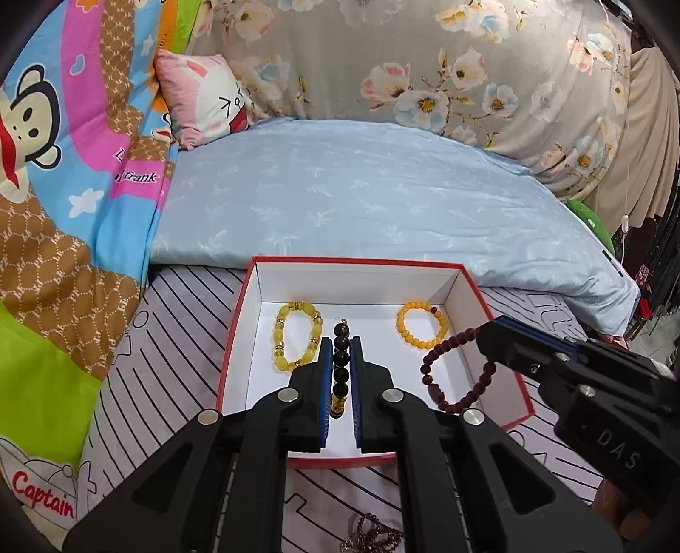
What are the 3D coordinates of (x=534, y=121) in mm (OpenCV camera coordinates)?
(817, -655, 725)

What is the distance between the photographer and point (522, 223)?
490 mm

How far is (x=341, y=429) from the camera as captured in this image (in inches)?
7.45

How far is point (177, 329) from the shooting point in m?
0.239

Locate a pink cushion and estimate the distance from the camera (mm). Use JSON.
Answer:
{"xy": [204, 98], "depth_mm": 553}

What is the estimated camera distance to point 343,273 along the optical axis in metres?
0.267

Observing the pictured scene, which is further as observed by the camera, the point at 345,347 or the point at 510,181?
the point at 510,181

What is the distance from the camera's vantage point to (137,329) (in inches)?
9.00

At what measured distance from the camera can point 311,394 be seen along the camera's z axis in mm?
82

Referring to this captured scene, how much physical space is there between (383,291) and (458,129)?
38.35 inches

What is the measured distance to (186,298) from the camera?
0.893 ft

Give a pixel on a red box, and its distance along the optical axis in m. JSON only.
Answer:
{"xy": [231, 340], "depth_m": 0.178}

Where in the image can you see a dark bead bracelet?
[341, 365]

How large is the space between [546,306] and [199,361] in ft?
1.592

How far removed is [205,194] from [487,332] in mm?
443

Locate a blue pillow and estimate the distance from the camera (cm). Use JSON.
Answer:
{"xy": [361, 191], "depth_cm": 45.3}

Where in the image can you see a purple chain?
(374,536)

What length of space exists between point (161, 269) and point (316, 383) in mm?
325

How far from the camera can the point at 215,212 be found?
0.348 meters

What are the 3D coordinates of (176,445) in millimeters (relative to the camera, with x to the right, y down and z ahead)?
(-45, 47, 50)

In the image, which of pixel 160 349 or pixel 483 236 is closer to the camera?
pixel 160 349

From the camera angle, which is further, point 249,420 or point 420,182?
point 420,182

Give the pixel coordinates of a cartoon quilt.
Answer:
(63, 212)
